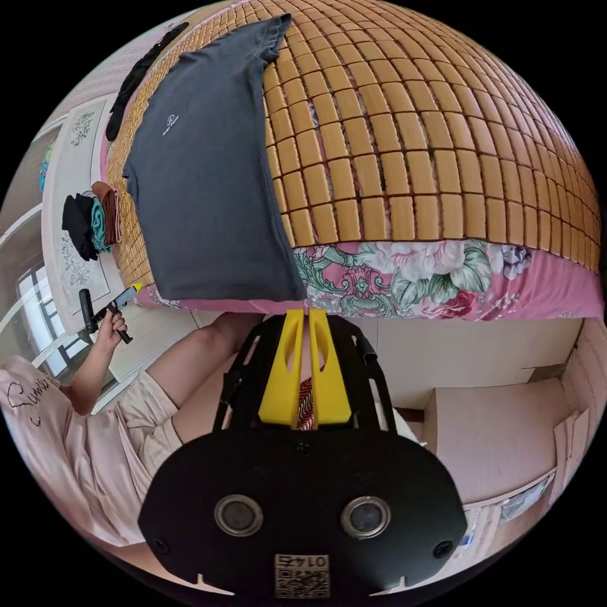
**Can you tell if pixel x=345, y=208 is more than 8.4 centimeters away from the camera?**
yes

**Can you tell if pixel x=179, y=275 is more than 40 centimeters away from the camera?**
no

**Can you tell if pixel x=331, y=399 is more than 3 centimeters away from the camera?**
yes

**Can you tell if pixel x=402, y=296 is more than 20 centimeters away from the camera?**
no

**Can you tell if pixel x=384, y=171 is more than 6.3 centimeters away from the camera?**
yes

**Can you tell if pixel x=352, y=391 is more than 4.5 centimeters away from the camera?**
yes

